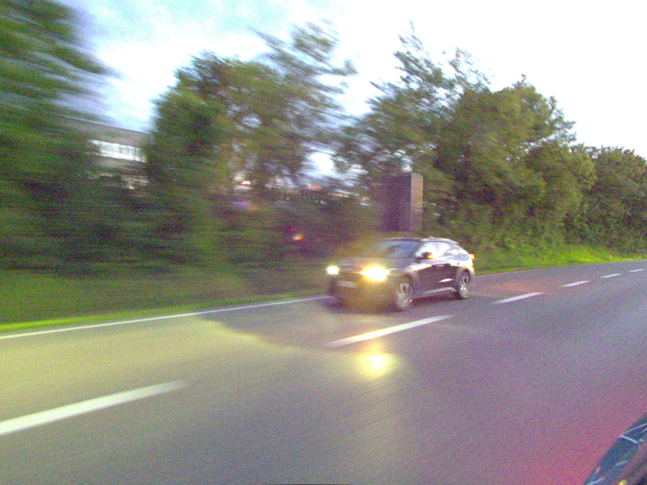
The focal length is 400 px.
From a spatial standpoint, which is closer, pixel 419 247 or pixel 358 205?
pixel 419 247

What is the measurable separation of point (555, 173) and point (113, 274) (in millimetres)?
37759

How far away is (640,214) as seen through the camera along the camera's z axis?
50.6 metres

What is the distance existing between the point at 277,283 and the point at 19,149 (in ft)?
25.7

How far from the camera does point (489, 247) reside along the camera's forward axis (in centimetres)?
2875

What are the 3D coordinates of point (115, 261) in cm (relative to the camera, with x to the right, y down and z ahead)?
(-604, 54, 1148)

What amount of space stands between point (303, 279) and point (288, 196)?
453 cm

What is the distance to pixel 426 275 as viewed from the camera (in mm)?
9323

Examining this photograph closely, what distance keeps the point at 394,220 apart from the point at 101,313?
12.8m

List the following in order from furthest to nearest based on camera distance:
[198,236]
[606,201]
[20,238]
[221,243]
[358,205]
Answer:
[606,201] > [358,205] > [221,243] > [198,236] > [20,238]

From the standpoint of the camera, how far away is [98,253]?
1110cm

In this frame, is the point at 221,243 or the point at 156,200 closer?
the point at 156,200

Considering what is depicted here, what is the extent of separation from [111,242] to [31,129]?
4175mm

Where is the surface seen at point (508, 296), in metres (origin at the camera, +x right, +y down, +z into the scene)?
(5.11, 1.43, 11.28)

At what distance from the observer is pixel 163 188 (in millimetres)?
13928

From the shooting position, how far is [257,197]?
1740 centimetres

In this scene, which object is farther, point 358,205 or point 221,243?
point 358,205

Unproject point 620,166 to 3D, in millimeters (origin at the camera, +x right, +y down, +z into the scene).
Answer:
(37664, -9248, 52102)

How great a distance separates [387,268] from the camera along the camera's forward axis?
342 inches

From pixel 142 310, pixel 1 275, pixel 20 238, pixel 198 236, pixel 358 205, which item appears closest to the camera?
pixel 142 310

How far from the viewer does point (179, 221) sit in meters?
13.2

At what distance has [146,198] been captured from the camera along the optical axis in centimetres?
1285

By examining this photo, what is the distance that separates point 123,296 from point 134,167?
5.28 m
